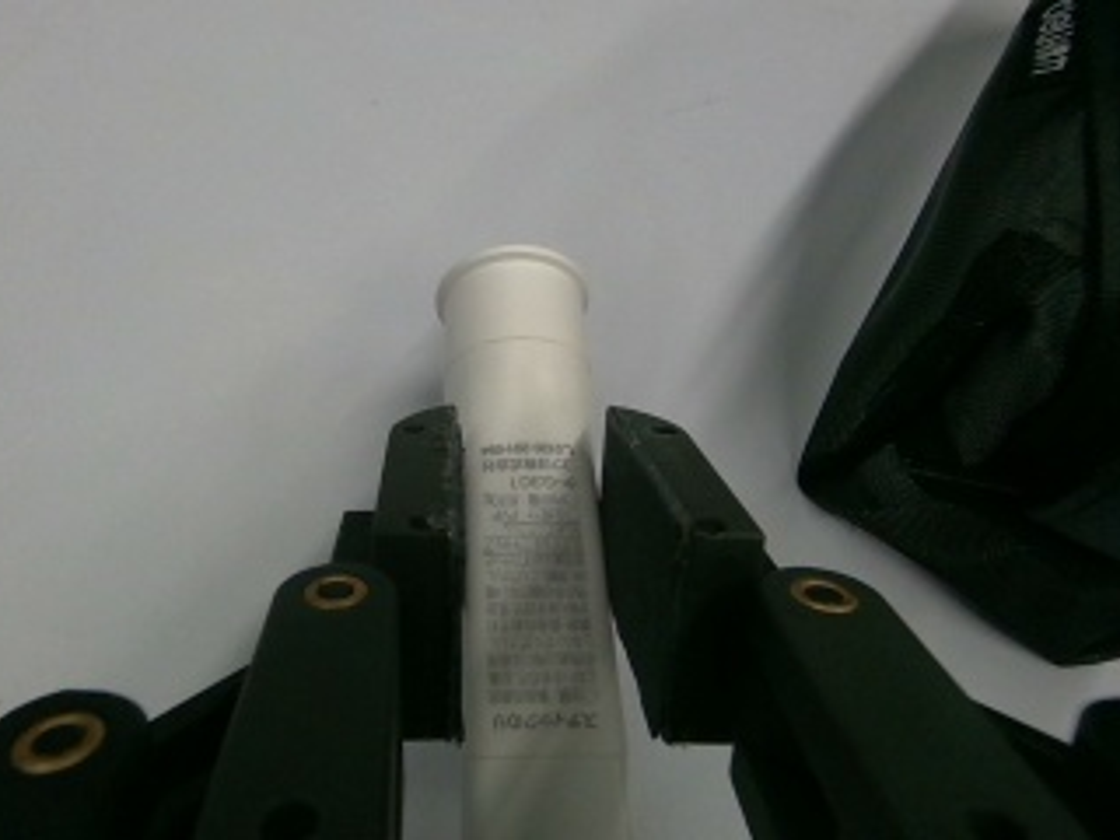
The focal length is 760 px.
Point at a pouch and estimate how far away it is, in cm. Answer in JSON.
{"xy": [1009, 442], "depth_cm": 10.3}
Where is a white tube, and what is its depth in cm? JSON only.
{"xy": [544, 726], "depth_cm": 8.4}
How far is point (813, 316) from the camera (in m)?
0.167
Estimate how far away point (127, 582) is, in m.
0.134
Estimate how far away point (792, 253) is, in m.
0.176
